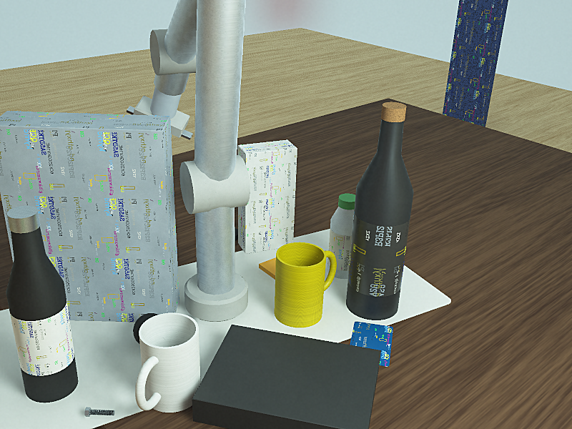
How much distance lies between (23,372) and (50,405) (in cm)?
4.8

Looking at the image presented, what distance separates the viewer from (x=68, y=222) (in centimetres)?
80.9

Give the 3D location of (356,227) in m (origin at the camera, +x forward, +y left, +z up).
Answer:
(0.861, -0.095, -0.017)

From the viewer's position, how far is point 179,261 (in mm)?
1029

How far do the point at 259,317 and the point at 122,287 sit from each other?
0.19m

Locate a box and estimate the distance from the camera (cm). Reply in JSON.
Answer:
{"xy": [287, 383], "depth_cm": 72.9}

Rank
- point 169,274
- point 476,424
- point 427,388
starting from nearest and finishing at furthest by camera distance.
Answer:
point 476,424
point 427,388
point 169,274

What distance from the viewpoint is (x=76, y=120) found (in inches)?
30.59

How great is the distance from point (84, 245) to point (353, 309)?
378 millimetres

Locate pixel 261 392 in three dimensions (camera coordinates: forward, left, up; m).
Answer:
(0.714, 0.028, -0.199)

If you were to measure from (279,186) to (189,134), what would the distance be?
8.35 inches

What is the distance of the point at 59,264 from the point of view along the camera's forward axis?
0.84 metres

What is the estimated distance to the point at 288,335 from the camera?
2.650 ft

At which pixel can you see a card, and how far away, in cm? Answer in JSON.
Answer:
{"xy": [373, 339], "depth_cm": 86.1}

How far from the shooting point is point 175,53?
36.93 inches

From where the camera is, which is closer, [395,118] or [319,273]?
[395,118]

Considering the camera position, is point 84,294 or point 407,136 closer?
point 84,294

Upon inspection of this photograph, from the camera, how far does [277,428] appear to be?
0.69m

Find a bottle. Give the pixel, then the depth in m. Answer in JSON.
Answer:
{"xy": [381, 224], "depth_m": 0.833}

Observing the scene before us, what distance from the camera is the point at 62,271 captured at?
841mm
